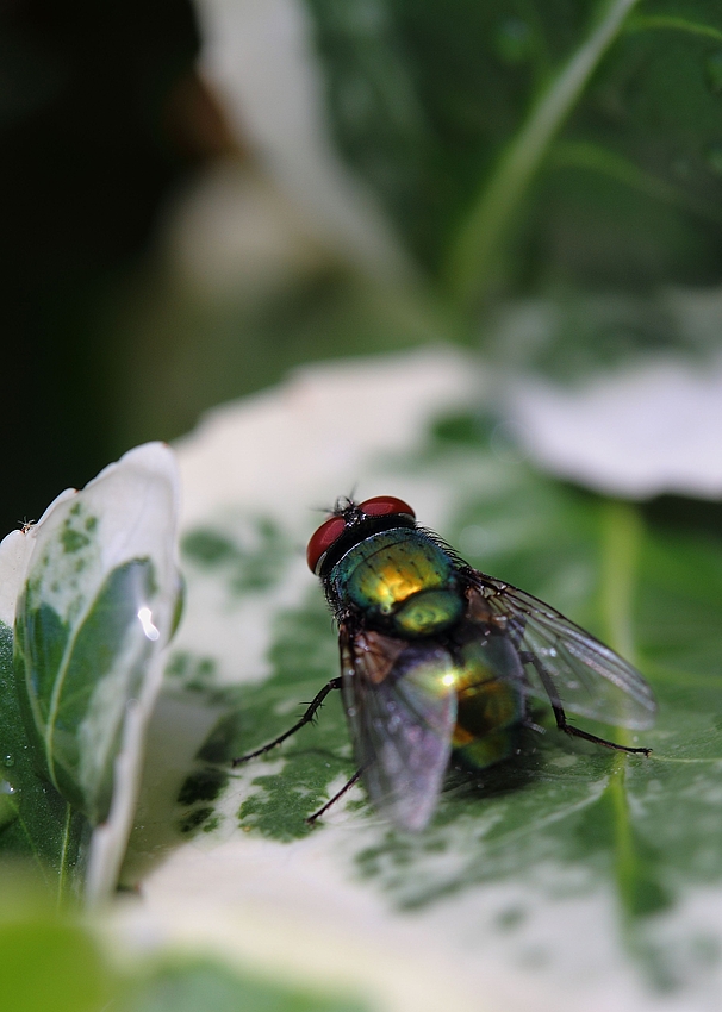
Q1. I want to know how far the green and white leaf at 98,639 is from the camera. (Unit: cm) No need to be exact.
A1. 4 centimetres

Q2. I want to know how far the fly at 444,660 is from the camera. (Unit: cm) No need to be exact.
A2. 4 centimetres

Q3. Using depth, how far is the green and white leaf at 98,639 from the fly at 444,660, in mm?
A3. 9 millimetres

